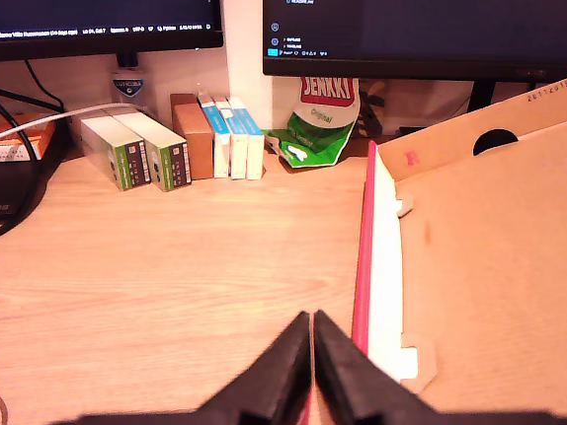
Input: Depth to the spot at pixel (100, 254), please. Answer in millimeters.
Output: The spot at pixel (100, 254) has a depth from the camera of 371 mm.
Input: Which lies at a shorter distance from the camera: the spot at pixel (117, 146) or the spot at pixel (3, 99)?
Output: Between the spot at pixel (117, 146) and the spot at pixel (3, 99), the lens is nearest to the spot at pixel (117, 146).
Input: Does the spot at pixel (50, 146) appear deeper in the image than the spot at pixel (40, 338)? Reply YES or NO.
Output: YES
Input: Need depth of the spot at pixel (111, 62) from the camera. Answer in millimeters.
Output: The spot at pixel (111, 62) appears at a camera distance of 541 mm.
